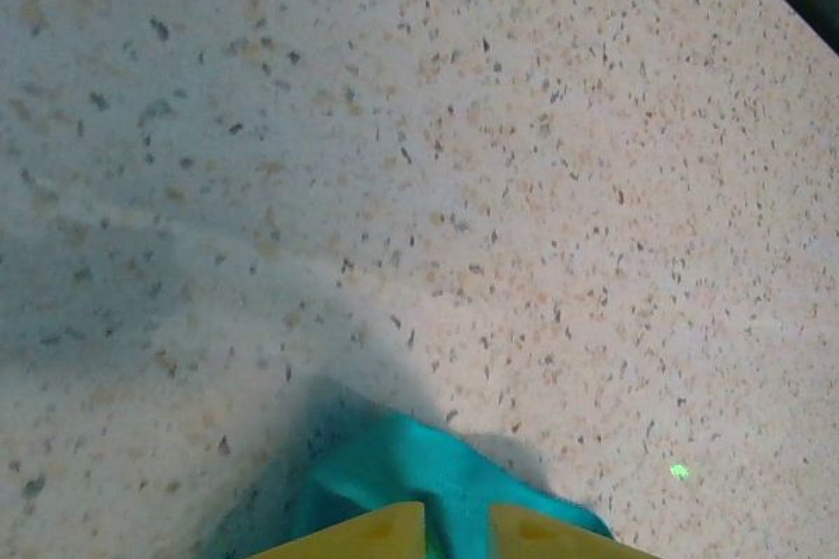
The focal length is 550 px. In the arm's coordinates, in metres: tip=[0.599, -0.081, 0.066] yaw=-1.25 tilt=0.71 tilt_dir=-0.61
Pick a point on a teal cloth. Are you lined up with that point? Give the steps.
Teal cloth: at (402, 460)
Spot straight below the gripper: (354, 465)
Gap right in the image ≈ 0.013 m
Gap up in the image ≈ 0.000 m
Image right, in the arm's axes = (cos(yaw), sin(yaw)) = (cos(-1.25), sin(-1.25)) = (0.315, -0.949)
Image up, in the arm's axes = (-sin(yaw), cos(yaw)) = (0.949, 0.315)
Move = gap right × image right + gap up × image up = 0.013 × (0.315, -0.949) + 0.000 × (0.949, 0.315) = (0.004, -0.012) m
Goal = tip + move = (0.599, -0.081) + (0.004, -0.012) = (0.603, -0.093) m
Distance to move = √(0.004² + (-0.012)²) = 0.013 m
Lined up (within 0.02 m)? 0.013 < 0.02, so yes
